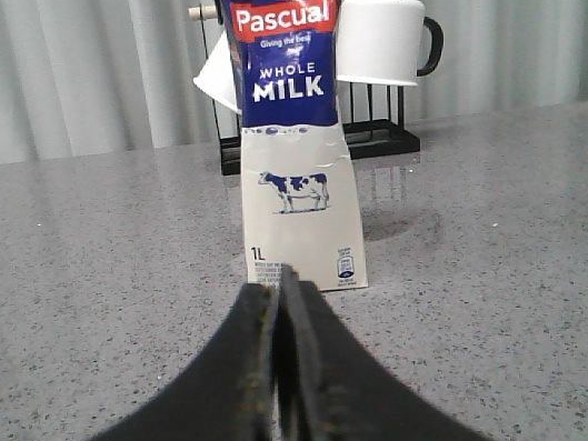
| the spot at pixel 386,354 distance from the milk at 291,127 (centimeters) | 12.7 |
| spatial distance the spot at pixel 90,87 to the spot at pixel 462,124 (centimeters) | 50.1 |
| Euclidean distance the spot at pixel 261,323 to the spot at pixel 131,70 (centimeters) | 71.8 |
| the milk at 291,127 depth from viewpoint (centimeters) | 29.0 |
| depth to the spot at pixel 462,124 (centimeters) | 73.1 |
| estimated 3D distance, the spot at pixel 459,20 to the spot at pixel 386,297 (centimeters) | 54.3 |
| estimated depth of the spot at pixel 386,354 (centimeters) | 28.2 |
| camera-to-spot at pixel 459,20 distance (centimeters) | 74.2 |
